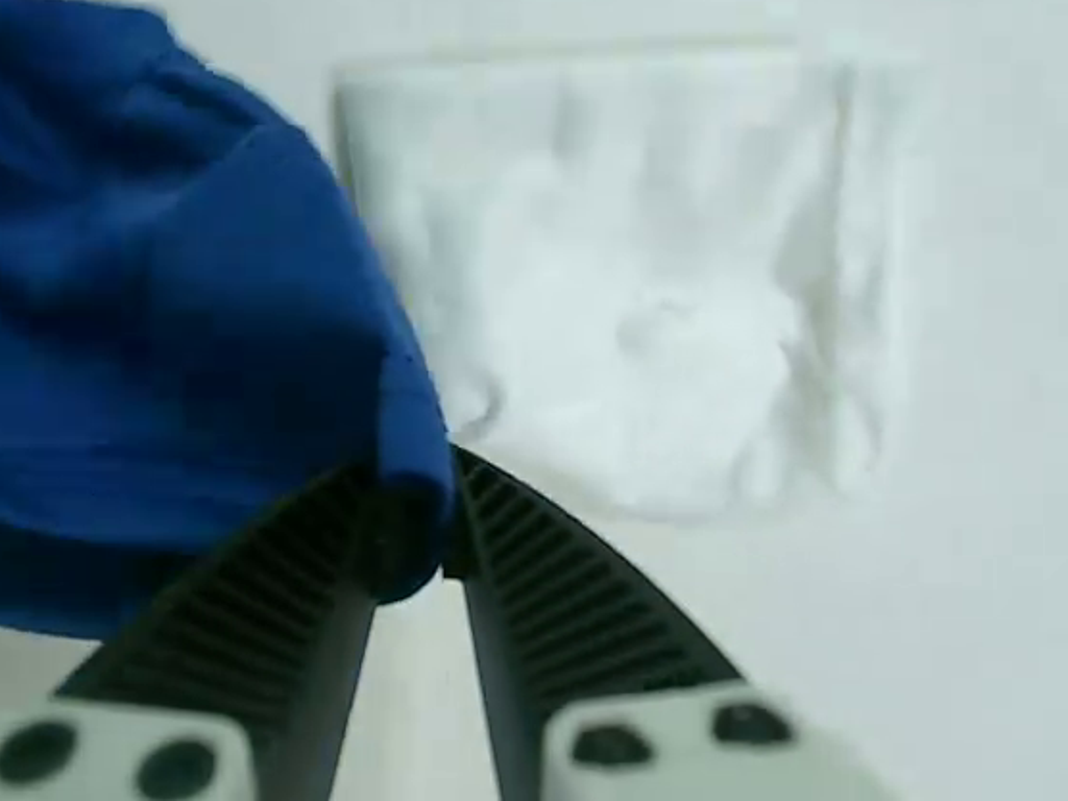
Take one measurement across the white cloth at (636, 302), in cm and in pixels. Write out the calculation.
Real size ≈ 13.7 cm
Edge pixels: (622, 53), (649, 516)
Size in pixels = sqrt((649 - 622)^2 + (516 - 53)^2) = 464 px
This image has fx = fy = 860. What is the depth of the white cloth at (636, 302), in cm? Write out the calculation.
Depth = focal length * real size / size in pixels = 860 * 13.7 / 464 = 25.4 cm
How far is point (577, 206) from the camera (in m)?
0.25
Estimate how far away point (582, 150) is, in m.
0.25
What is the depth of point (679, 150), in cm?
25.3
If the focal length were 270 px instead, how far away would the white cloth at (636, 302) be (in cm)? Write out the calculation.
Depth = focal length * real size / size in pixels = 270 * 13.7 / 464 = 8.0 cm
